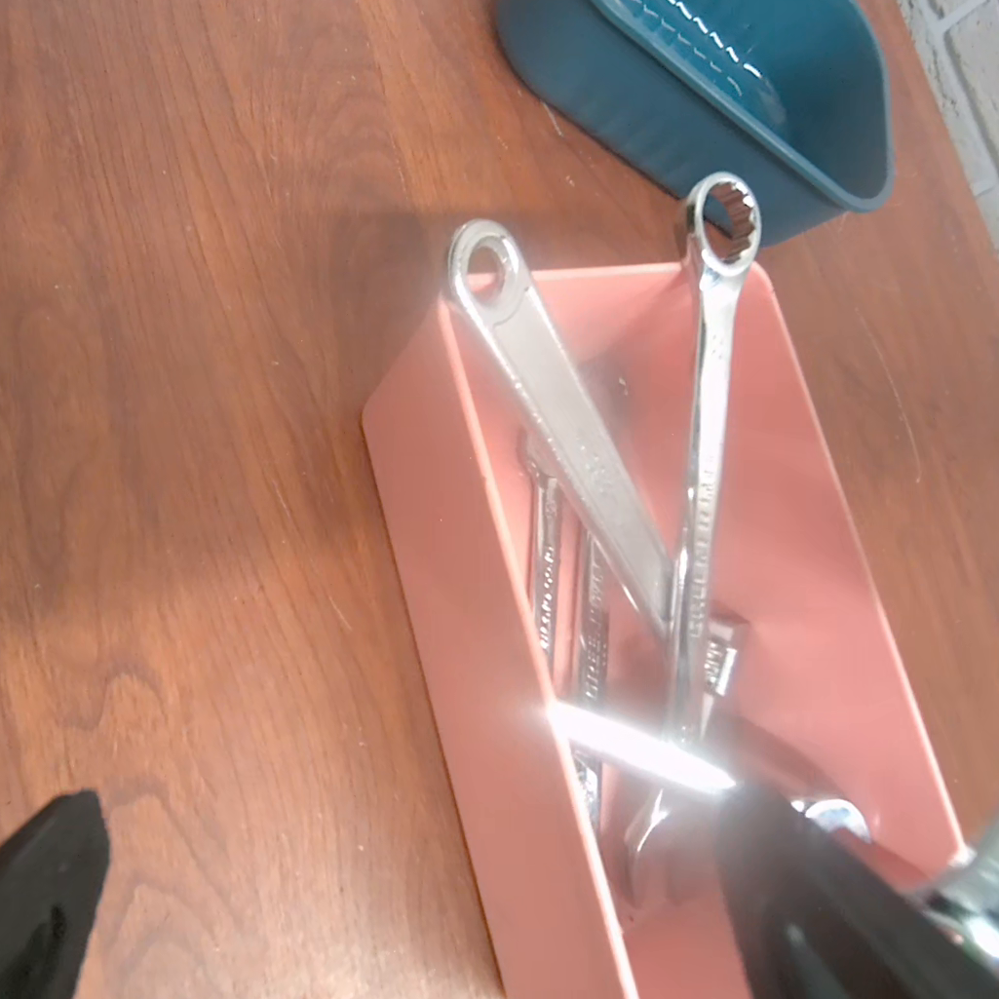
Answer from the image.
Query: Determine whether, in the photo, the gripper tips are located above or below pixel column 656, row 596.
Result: Below
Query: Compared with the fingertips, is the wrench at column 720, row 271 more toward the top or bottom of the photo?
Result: Top
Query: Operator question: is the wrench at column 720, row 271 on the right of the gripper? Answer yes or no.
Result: Yes
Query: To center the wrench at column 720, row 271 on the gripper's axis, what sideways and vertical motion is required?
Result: Right by 10.7 centimeters; up by 2.8 centimeters
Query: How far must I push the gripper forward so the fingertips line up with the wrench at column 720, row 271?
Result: About 17.0 centimeters
